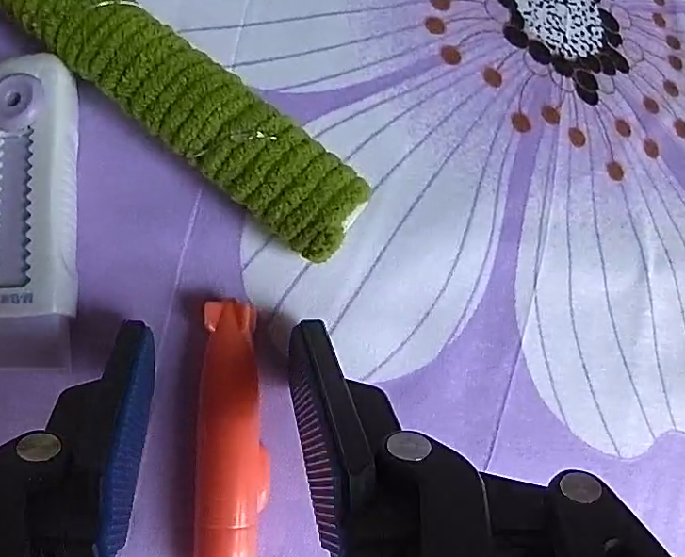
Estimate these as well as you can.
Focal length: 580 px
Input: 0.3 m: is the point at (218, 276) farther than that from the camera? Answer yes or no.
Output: no
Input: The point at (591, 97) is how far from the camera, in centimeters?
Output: The point at (591, 97) is at a depth of 15.4 cm.
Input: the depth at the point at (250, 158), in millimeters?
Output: Measured from the camera, the point at (250, 158) is 116 mm away.
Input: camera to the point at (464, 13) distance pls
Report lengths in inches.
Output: From the viewpoint of this photo, the point at (464, 13) is 6.0 in away.
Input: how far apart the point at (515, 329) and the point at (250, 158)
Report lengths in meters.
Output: Going straight from the point at (515, 329) to the point at (250, 158) covers 0.075 m.
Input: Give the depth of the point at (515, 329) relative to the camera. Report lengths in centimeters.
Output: From the lens, the point at (515, 329) is about 13.8 cm away.
